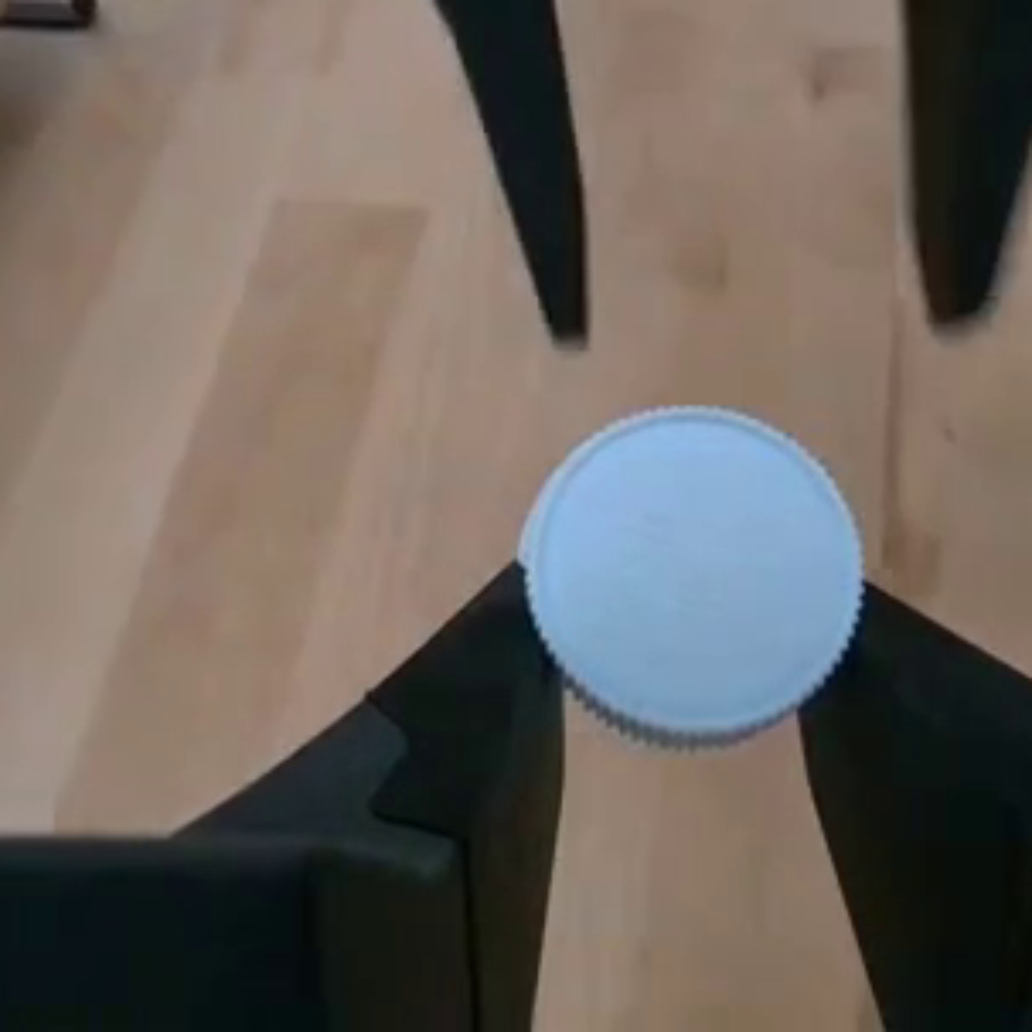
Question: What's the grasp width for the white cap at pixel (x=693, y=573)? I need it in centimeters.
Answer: About 2.5 centimeters

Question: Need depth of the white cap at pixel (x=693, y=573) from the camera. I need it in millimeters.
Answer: About 83 millimeters

